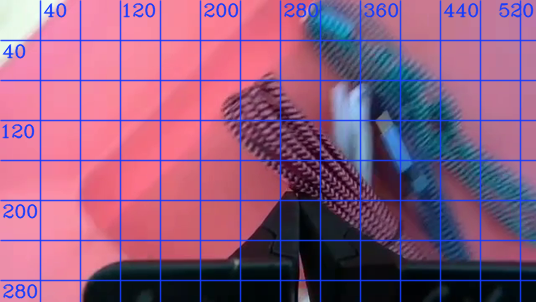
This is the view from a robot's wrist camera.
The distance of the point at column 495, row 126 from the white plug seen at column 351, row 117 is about three inches.
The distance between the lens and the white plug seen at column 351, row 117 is four inches.
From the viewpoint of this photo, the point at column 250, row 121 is four inches away.
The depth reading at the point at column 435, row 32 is five inches.
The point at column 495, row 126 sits five inches from the camera.
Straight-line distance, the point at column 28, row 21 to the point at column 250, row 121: five inches.
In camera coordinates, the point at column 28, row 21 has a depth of five inches.
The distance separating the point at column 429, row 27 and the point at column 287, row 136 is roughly four inches.
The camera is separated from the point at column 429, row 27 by five inches.
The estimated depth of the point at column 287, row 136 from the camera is four inches.
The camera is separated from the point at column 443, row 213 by five inches.
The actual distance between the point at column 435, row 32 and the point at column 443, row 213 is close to three inches.
